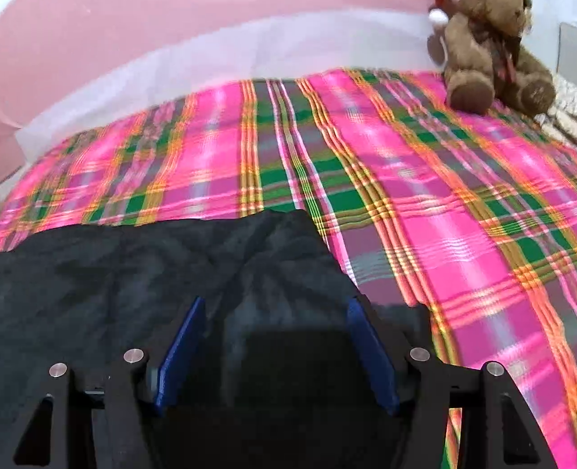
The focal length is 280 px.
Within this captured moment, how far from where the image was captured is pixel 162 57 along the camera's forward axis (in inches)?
21.61

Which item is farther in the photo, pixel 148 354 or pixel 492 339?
pixel 492 339

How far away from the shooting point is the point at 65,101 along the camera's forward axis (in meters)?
0.56

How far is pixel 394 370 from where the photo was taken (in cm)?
6.6

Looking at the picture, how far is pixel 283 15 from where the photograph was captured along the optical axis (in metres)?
0.51

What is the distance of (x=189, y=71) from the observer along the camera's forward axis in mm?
590

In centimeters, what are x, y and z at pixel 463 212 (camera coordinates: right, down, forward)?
(20.0, -2.4, 27.0)

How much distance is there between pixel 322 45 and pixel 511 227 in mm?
595

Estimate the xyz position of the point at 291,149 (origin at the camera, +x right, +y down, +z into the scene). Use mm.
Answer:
(5, -128, 406)

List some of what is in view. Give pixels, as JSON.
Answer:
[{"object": "brown teddy bear", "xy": [489, 32]}]

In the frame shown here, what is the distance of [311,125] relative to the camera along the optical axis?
45.2 centimetres

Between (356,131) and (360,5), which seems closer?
(356,131)

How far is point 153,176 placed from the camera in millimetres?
405

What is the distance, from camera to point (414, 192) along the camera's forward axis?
0.30 meters

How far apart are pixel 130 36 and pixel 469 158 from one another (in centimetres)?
79.8

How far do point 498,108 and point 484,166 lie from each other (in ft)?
1.09

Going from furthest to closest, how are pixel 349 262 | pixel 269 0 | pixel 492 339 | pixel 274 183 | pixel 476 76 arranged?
1. pixel 269 0
2. pixel 476 76
3. pixel 274 183
4. pixel 349 262
5. pixel 492 339

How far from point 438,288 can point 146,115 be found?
0.72 metres
